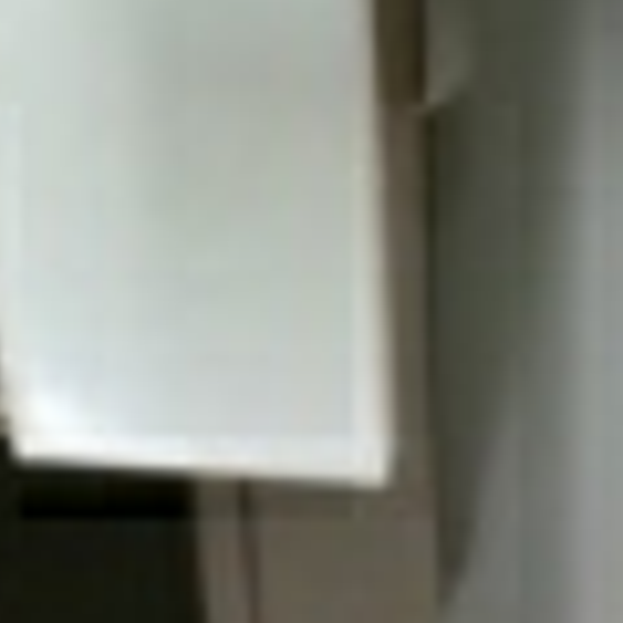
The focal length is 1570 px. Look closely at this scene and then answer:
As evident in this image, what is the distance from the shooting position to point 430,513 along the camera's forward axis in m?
0.245

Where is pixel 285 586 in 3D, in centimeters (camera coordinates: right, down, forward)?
(-0.3, 3.6, 20.4)

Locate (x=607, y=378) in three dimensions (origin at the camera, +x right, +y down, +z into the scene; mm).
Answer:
(43, 10, 229)

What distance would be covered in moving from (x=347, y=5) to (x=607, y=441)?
0.473 feet

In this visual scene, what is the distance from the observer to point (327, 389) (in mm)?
116

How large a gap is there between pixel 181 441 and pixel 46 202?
2.2cm

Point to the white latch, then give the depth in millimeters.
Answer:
[160,181], 112 millimeters

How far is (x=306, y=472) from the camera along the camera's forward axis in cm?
12.1

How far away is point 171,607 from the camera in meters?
0.179

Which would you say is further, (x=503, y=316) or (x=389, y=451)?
(x=503, y=316)

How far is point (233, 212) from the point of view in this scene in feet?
0.365

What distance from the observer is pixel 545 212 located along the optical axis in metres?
0.220

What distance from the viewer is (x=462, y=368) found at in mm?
239

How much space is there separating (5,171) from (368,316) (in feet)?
0.093

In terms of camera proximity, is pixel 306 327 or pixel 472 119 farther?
pixel 472 119

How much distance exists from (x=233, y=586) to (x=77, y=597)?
0.034m

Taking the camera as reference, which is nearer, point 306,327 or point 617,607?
point 306,327

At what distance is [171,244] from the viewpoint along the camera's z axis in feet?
0.373
